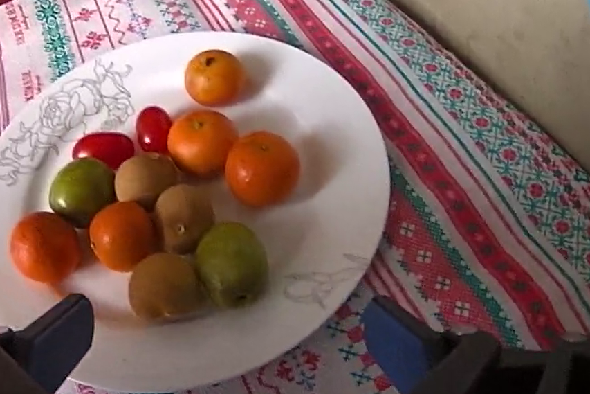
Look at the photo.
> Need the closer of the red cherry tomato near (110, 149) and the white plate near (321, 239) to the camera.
white plate
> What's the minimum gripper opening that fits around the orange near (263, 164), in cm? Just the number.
3.2
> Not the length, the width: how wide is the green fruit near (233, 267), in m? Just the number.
0.027
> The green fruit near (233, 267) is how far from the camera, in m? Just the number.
0.188
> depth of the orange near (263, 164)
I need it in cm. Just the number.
21.5
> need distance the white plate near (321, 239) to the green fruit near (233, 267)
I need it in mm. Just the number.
44
